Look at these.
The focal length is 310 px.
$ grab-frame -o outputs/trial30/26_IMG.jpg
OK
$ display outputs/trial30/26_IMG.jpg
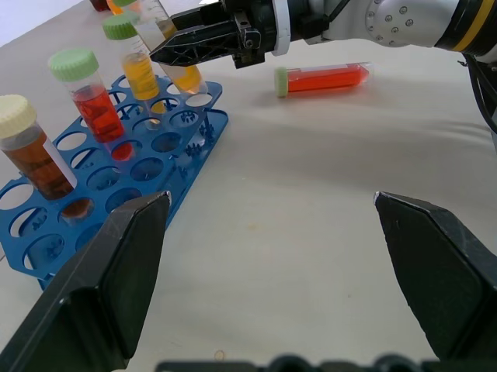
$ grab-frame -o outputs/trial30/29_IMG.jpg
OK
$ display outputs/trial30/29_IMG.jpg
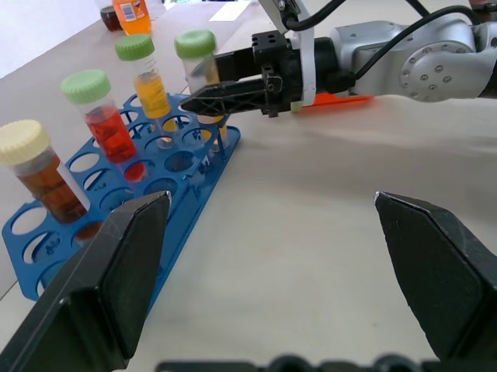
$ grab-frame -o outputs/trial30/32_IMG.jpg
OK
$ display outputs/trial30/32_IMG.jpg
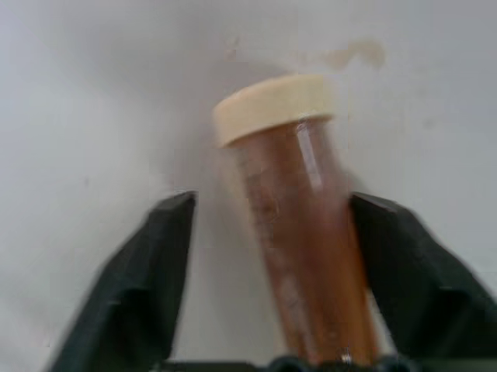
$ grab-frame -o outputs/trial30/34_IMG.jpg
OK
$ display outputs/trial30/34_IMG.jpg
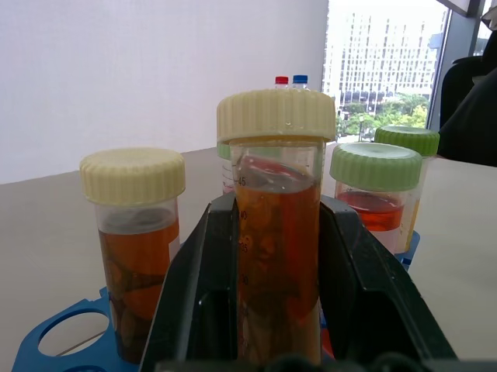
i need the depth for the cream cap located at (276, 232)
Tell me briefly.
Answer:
Somewhere near 3 inches.
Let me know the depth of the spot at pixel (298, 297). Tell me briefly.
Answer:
3 inches.
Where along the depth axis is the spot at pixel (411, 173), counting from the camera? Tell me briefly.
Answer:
Estimated at 5 inches.
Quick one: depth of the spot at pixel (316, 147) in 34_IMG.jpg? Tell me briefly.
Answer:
Close to 3 inches.
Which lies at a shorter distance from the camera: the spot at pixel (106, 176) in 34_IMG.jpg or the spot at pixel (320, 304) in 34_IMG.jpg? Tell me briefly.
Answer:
The spot at pixel (320, 304) in 34_IMG.jpg, I think.
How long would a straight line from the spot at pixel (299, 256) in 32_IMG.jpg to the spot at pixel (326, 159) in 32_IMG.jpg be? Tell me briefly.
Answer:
Roughly 1 inch.
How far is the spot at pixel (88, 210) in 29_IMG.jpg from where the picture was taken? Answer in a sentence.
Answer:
I'd estimate 10 inches.
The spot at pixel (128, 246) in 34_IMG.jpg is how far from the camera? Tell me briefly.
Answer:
Depth: 5 inches.
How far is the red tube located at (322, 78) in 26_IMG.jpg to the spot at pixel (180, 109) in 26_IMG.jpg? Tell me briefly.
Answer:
About 7 inches.
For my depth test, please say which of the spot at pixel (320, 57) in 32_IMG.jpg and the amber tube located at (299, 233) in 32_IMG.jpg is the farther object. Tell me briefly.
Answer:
The spot at pixel (320, 57) in 32_IMG.jpg.
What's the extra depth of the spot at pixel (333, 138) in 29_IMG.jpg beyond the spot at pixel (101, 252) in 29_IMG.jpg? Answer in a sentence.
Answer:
Depth difference is 11 inches.
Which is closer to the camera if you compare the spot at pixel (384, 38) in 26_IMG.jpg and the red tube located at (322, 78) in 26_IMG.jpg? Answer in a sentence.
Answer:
The nearer one is the spot at pixel (384, 38) in 26_IMG.jpg.
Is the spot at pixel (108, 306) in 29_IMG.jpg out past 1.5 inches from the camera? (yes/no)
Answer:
Yes.
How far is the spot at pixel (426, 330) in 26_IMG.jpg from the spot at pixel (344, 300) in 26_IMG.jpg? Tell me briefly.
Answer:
6 inches or so.
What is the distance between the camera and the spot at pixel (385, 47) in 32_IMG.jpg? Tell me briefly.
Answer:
5 inches.
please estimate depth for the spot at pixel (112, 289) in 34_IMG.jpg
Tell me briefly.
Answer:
Maybe 5 inches.
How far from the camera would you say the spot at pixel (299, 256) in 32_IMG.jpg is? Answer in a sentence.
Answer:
The spot at pixel (299, 256) in 32_IMG.jpg sits about 3 inches away.
